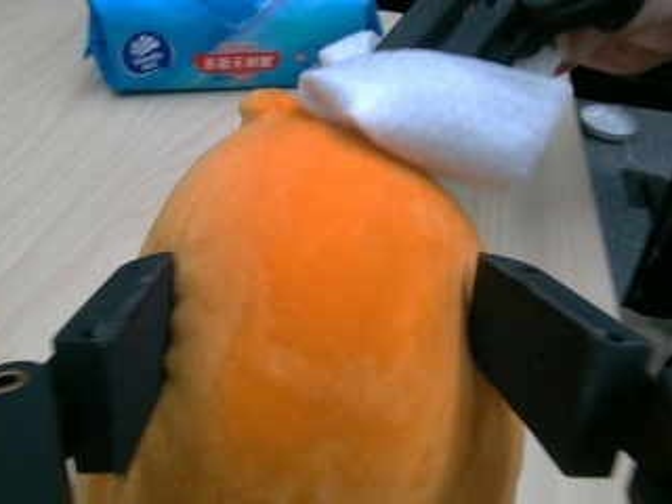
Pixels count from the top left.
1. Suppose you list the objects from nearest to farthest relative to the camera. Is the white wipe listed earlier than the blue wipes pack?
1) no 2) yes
2)
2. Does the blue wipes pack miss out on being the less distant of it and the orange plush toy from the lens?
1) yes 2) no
1)
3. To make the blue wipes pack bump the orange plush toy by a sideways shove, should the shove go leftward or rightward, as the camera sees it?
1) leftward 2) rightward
2)
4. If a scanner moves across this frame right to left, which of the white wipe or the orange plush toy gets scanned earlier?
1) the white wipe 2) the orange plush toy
1)
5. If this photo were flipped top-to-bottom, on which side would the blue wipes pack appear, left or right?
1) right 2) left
2)
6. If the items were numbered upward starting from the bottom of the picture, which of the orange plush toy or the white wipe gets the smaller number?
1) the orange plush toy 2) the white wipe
1)
